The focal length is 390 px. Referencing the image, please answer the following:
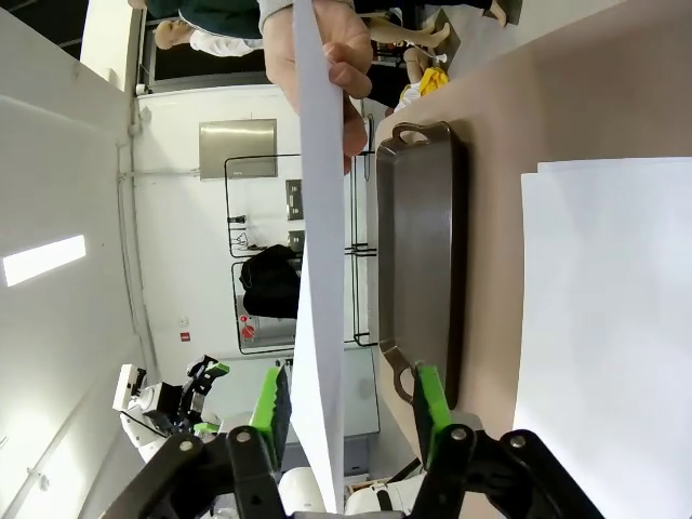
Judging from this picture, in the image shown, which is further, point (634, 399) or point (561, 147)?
point (561, 147)

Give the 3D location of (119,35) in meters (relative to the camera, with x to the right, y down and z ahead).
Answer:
(-2.531, -2.596, 3.184)

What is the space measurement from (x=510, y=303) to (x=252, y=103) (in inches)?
163.70

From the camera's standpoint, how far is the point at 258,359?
443.8cm

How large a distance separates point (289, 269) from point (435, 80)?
8.577ft

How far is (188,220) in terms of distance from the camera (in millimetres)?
3990

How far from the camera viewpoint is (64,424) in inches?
80.02

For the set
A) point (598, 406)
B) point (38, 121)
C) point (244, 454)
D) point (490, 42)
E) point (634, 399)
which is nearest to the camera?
point (244, 454)

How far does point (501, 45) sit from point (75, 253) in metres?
3.168

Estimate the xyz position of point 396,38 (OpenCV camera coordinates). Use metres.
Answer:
(0.273, -1.367, 1.998)

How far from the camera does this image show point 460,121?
420mm

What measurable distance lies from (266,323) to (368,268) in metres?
1.343

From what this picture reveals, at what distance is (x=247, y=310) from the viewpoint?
4190mm

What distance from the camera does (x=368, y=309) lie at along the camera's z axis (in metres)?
4.609

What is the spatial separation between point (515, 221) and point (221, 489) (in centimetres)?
33.0

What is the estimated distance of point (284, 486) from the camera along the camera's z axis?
0.753m

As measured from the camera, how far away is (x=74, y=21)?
9.813ft

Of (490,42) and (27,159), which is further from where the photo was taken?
(27,159)

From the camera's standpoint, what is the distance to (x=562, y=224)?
274 millimetres

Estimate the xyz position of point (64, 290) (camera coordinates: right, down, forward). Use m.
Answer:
(-2.117, 0.142, 2.347)

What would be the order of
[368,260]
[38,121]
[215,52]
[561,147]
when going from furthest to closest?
[368,260]
[38,121]
[215,52]
[561,147]

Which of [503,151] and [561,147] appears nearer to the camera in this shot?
[561,147]

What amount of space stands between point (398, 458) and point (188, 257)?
124.48 inches
